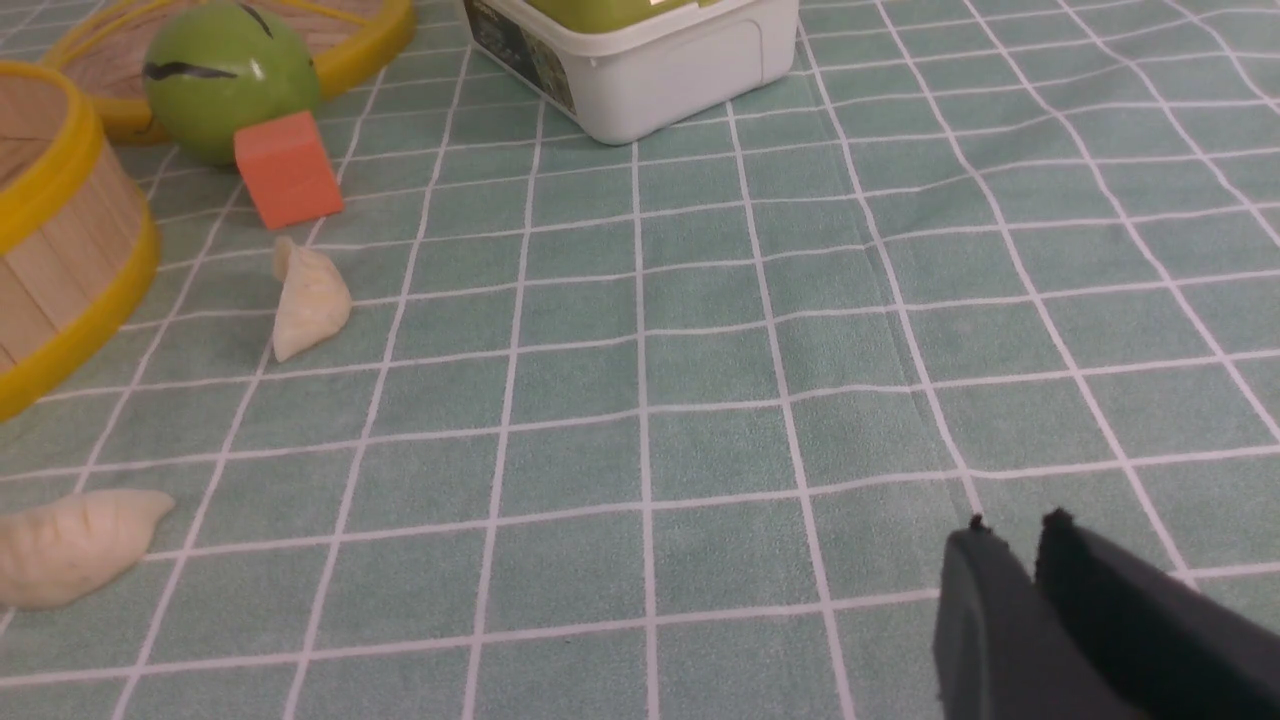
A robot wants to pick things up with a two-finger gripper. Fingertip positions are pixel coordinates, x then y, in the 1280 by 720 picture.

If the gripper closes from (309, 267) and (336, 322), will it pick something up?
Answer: No

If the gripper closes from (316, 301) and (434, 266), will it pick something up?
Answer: No

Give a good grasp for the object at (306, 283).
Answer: [[266, 309], [377, 279]]

